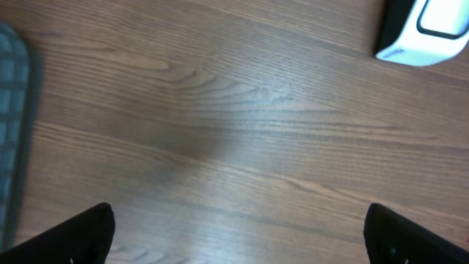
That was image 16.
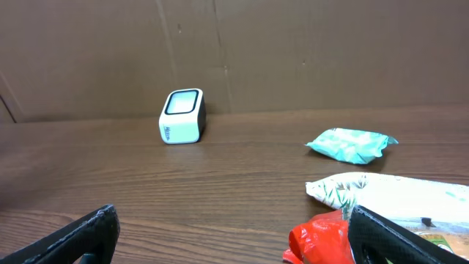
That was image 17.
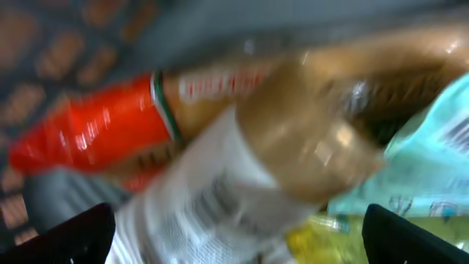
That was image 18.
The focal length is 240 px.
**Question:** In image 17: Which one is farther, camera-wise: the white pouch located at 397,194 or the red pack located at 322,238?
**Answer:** The white pouch

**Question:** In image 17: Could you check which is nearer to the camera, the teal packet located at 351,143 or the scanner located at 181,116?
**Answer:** The teal packet

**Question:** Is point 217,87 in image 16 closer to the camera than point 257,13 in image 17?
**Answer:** Yes

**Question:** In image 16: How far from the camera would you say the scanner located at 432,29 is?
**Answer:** 11.9 in

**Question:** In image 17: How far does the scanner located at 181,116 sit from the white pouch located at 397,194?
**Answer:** 15.8 in

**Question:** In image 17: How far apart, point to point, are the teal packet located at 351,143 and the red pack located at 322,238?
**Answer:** 9.2 in

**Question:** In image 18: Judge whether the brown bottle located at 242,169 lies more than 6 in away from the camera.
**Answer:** No

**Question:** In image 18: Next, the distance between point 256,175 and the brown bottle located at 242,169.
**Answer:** 0.2 in

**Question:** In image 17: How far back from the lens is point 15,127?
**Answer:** 32.0 in

